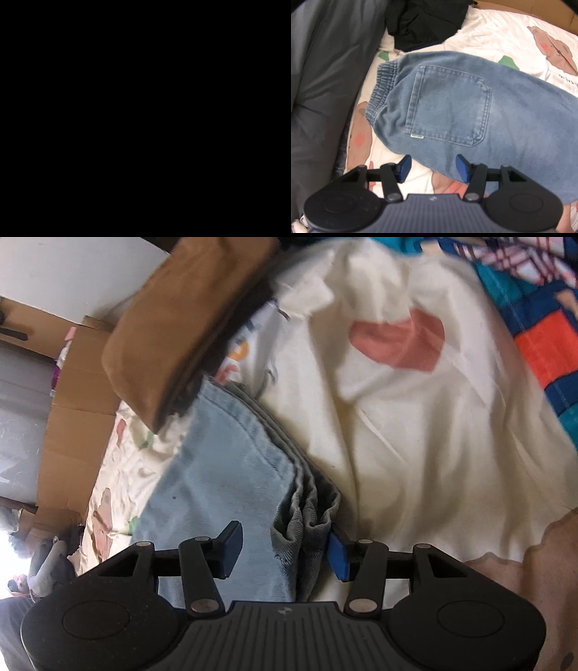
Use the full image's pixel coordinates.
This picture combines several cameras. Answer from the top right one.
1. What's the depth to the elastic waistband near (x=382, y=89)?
28.2 cm
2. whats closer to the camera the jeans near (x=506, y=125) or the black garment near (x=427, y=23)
the jeans
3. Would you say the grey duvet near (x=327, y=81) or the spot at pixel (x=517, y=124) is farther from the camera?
the grey duvet near (x=327, y=81)
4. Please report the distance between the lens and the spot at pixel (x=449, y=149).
25.0 cm
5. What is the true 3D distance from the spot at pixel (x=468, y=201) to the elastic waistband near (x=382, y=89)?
29.0 cm
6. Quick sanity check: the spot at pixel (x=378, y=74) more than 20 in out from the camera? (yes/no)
no
